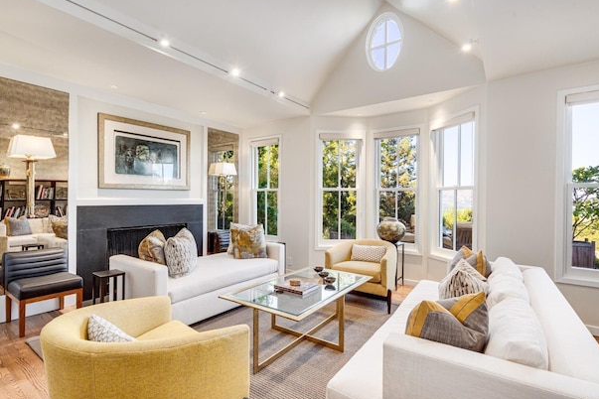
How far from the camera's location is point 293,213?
16.6 ft

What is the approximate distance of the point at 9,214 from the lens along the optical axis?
9.80 feet

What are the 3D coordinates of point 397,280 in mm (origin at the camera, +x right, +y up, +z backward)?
(1465, -1207, -4477)

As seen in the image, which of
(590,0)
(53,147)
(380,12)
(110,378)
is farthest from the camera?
(380,12)

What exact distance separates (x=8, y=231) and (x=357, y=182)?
14.1 feet

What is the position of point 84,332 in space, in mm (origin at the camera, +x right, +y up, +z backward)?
(-1072, -664, -1516)

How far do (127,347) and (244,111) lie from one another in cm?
396

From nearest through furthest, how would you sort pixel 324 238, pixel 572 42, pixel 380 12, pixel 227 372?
pixel 227 372, pixel 572 42, pixel 380 12, pixel 324 238

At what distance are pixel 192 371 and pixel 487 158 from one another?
3.53 meters

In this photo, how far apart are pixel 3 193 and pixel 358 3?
4.32 meters

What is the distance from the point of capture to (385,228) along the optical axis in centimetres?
414

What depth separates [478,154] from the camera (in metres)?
3.56

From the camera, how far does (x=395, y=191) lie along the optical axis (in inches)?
183

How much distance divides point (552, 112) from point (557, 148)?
14.3 inches

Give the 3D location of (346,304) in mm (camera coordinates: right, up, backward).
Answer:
(562, -1260, -3615)

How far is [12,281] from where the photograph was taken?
114 inches

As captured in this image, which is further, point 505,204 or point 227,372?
point 505,204

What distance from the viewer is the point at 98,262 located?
365 cm

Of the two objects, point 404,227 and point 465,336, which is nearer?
point 465,336

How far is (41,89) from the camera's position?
3.19m

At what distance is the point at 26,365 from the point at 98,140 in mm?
2461

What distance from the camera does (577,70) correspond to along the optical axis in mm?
2935
